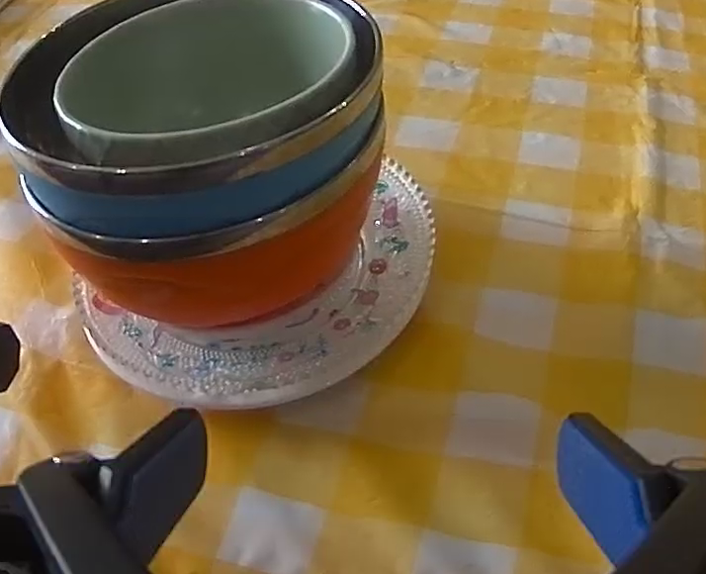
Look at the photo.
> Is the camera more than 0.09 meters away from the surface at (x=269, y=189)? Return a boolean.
True
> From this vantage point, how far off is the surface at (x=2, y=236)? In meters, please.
0.340 meters
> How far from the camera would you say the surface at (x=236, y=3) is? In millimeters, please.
248 millimeters
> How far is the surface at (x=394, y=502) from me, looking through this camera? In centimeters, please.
23.4 centimeters
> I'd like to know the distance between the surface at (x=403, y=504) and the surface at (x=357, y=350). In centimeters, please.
5.7 centimeters
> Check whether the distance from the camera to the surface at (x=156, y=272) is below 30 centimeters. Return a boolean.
True
